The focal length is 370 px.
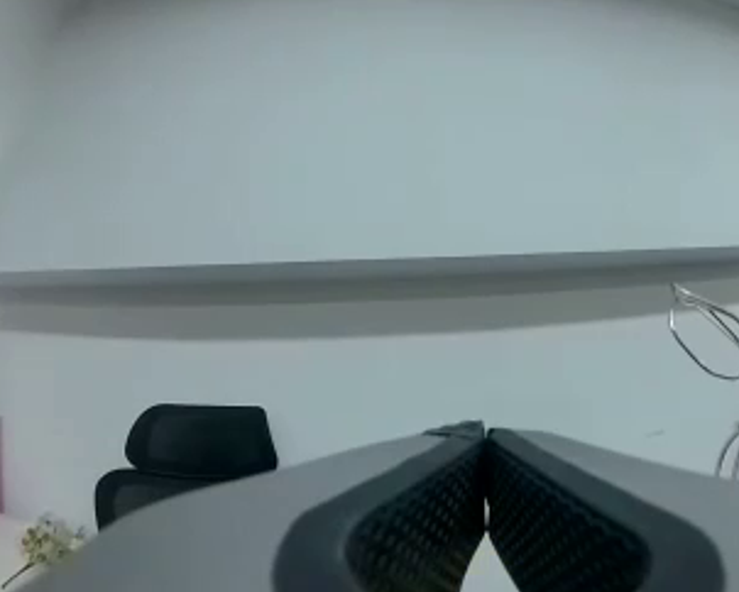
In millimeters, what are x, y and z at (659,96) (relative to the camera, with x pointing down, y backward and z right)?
(-713, -916, 987)

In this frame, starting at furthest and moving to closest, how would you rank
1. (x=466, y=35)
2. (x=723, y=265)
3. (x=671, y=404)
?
(x=466, y=35) > (x=723, y=265) > (x=671, y=404)

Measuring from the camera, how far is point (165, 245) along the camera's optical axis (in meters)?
0.93

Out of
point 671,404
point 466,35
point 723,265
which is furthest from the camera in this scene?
point 466,35

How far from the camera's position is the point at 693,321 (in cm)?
82.0

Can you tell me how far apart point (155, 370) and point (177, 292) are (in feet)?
0.71

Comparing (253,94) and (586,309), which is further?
(253,94)

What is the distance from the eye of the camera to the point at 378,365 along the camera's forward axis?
0.92 meters

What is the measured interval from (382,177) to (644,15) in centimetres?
151.1

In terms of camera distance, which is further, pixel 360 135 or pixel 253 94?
pixel 253 94

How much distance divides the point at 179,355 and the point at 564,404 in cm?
99.8

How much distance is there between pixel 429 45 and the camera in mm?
1062

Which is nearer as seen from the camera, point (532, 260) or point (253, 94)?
point (532, 260)

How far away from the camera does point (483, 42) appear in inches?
41.33

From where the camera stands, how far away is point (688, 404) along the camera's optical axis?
759 mm

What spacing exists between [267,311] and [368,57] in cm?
83.2

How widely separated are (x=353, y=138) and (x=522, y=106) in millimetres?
512

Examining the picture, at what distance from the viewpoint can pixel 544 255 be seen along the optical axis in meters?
0.81

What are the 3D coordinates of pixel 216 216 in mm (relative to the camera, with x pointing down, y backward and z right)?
(-190, -934, -388)

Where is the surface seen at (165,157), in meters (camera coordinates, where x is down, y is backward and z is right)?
(-0.374, -1.020, -0.603)

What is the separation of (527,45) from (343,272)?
3.316ft

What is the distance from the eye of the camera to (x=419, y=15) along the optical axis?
3.674 feet

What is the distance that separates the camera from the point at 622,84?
0.94 meters
